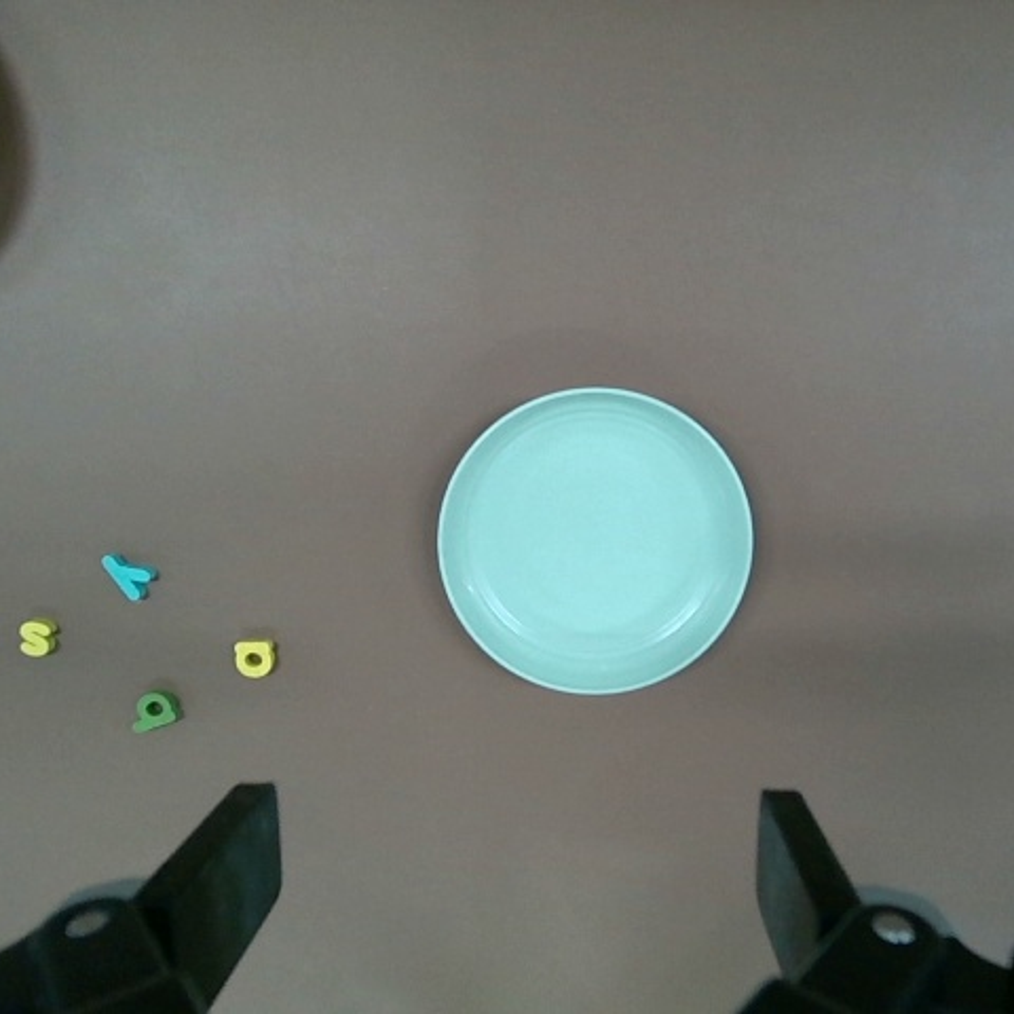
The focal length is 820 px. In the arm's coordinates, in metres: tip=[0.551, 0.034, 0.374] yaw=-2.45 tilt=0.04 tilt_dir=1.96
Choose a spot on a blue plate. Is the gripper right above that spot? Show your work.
Blue plate: pixel (596, 527)
Where the gripper would land: (565, 512)
Offset right in the image ≈ 0.020 m
Offset up in the image ≈ -0.010 m
Image right, in the arm's axes = (cos(yaw), sin(yaw)) = (cos(-2.45), sin(-2.45)) = (-0.770, -0.638)
Image up, in the arm's axes = (-sin(yaw), cos(yaw)) = (0.638, -0.770)
Move = offset right × image right + offset up × image up = 0.020 × (-0.770, -0.638) + (-0.010) × (0.638, -0.770) = (-0.022, -0.005) m
Goal = tip + move = (0.551, 0.034) + (-0.022, -0.005) = (0.529, 0.029) m
Distance to move = √((-0.022)² + (-0.005)²) = 0.023 m
Lined up (within 0.02 m)? 0.023 ≥ 0.02, so no
